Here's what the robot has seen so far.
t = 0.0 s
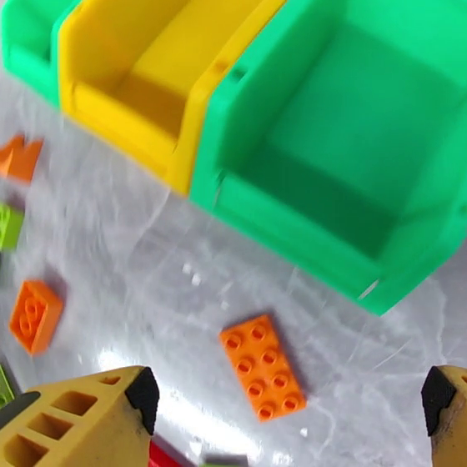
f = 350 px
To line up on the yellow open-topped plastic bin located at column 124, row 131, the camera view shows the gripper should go up.
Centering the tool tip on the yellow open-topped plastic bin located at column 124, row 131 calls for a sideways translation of 9.5 cm to the left.
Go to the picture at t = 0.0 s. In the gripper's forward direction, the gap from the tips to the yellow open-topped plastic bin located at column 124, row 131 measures 12.6 cm.
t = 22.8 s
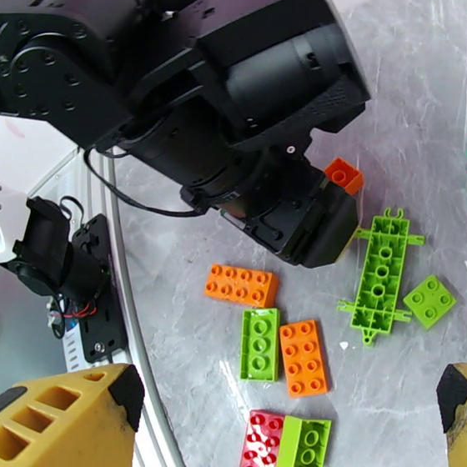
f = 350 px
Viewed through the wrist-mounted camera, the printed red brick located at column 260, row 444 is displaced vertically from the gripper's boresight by 18.4 cm down.
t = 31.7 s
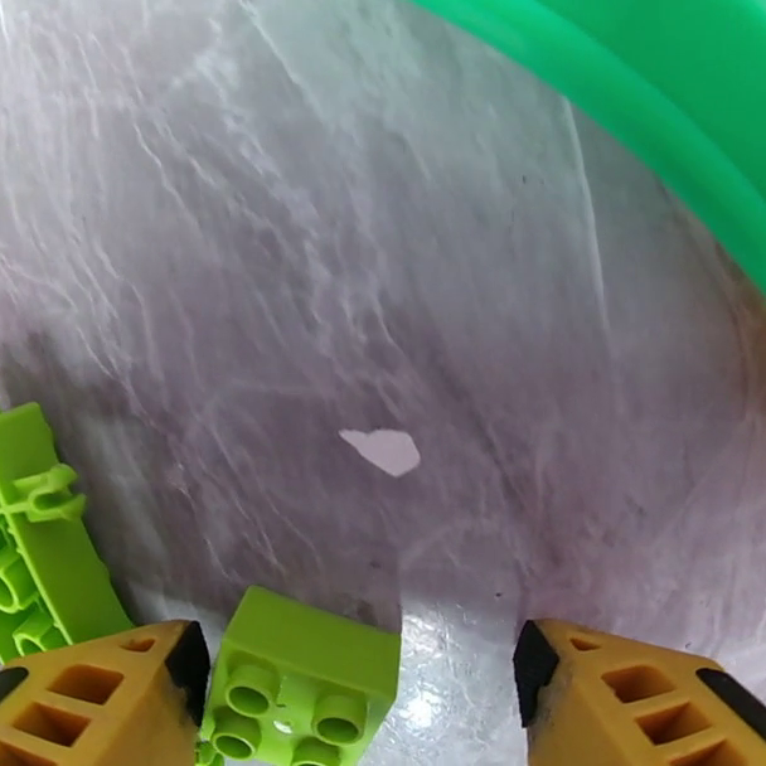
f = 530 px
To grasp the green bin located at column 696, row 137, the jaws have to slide right.
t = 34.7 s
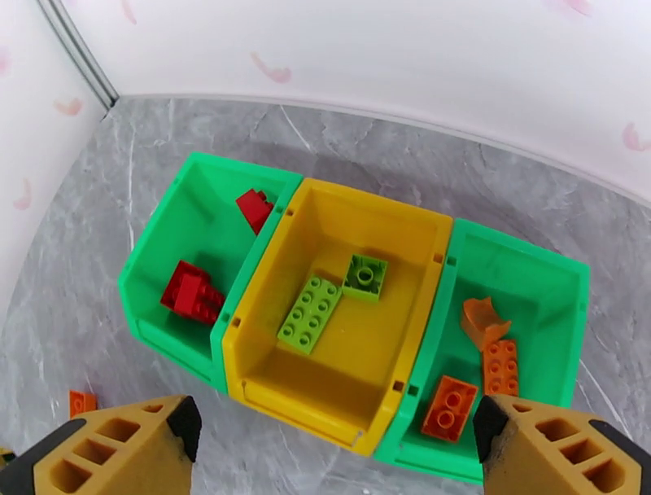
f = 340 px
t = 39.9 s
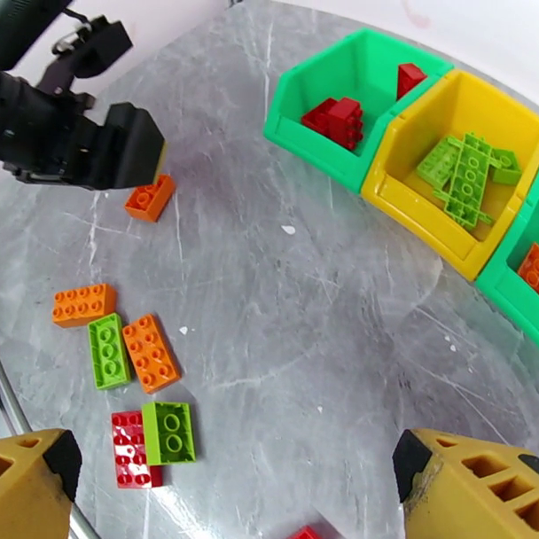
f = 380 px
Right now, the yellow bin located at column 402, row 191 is 24.8 cm from the gripper tips.
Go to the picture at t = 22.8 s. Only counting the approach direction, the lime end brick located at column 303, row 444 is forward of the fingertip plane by 6.0 cm.
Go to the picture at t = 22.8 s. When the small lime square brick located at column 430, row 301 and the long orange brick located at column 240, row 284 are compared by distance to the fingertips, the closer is the small lime square brick.
